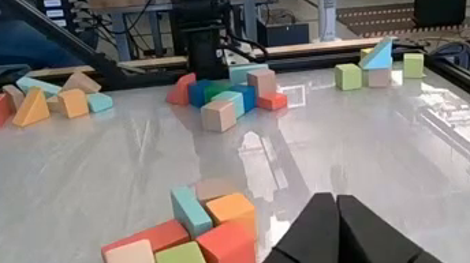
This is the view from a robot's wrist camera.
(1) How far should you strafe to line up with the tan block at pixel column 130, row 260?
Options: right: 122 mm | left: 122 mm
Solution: left: 122 mm
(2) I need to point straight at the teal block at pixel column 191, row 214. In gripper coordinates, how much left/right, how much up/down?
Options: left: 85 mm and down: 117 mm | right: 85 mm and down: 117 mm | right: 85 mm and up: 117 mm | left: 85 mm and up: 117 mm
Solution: left: 85 mm and down: 117 mm
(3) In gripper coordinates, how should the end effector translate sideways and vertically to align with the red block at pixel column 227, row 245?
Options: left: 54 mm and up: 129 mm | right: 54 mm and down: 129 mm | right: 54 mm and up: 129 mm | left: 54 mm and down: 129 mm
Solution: left: 54 mm and down: 129 mm
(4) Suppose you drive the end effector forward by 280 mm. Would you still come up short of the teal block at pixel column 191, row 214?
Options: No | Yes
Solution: No
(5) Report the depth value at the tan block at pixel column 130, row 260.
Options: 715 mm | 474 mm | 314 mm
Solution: 314 mm
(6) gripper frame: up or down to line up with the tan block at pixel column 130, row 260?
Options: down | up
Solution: down
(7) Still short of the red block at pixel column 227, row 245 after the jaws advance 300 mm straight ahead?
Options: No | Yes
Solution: No
